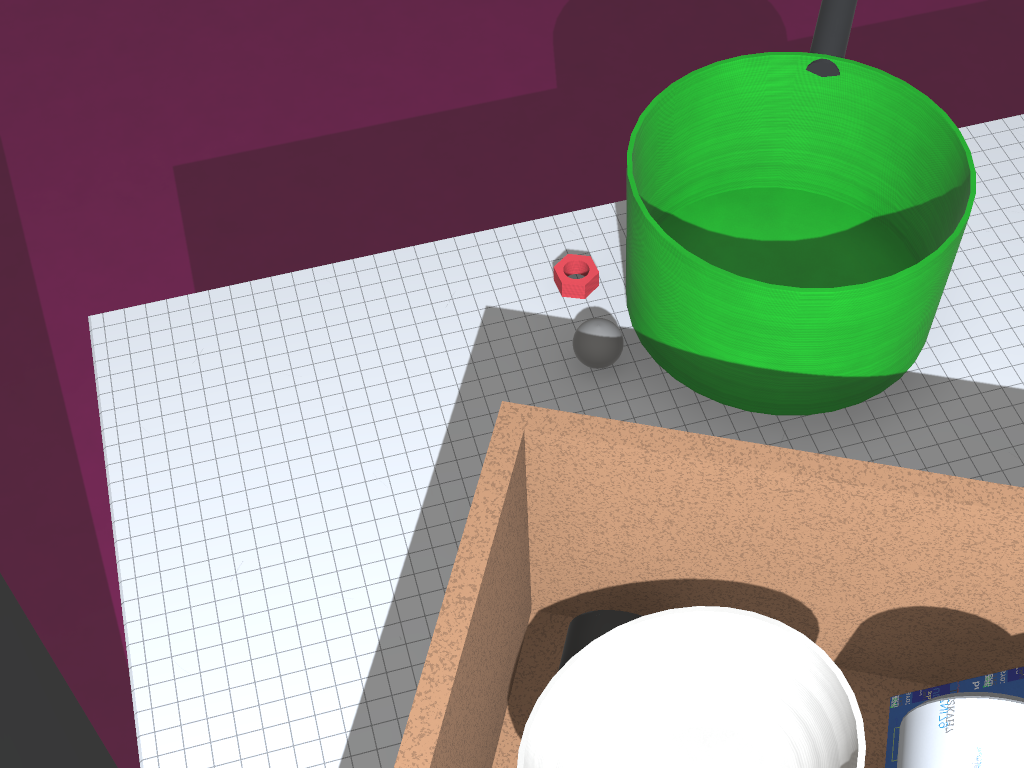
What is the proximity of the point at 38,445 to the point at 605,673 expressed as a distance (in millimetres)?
1510

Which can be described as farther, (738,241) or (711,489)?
(738,241)

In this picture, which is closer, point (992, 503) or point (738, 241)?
point (992, 503)

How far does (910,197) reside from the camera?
92.2 cm

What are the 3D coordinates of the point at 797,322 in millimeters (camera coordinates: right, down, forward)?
(158, -34, 800)

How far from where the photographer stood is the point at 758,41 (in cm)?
250.9

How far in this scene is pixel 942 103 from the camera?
2397 millimetres

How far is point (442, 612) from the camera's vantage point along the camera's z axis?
0.604 m

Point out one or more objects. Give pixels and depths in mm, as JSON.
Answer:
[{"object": "nut", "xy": [576, 267], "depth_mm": 942}, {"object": "pot", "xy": [792, 214], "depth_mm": 969}]

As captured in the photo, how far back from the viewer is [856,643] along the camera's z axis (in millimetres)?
742

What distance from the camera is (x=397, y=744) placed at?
2.460ft

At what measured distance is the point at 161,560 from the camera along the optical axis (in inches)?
32.39

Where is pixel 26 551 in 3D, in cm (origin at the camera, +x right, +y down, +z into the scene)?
(-64.1, 22.1, 191.6)

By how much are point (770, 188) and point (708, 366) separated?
0.610 feet

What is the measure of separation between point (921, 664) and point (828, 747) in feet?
0.429

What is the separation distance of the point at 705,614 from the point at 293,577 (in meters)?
0.251

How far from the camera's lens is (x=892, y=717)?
705mm

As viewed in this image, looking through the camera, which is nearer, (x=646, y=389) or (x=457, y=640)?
(x=457, y=640)
